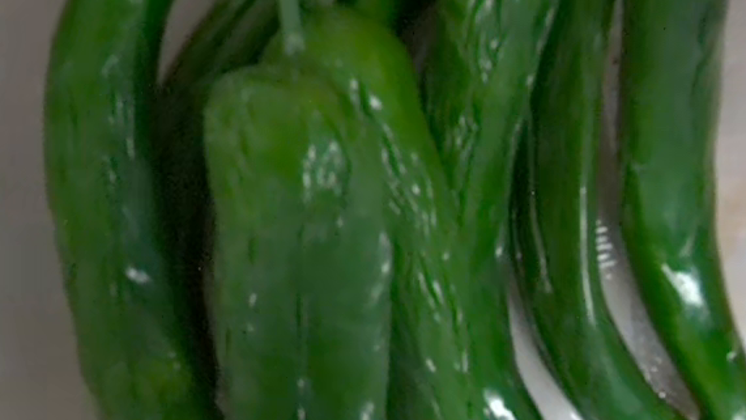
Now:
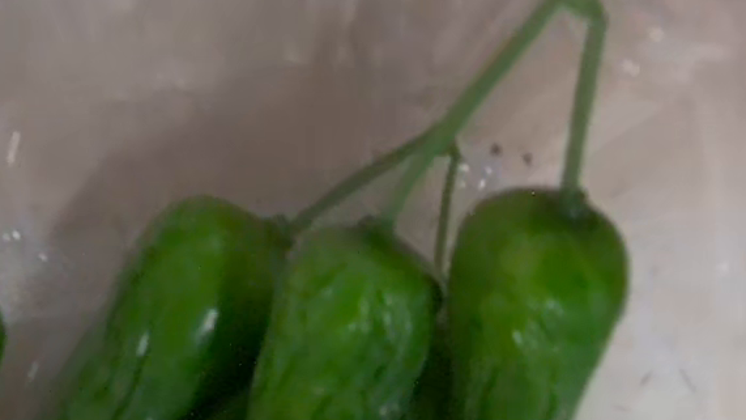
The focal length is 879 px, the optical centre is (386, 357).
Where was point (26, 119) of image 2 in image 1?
out of view
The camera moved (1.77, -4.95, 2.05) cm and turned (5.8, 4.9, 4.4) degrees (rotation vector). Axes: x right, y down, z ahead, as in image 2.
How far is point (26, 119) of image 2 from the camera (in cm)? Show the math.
Same point in image 1: out of view, so can't triangulate
Depth by eye ≈ 12.5 cm
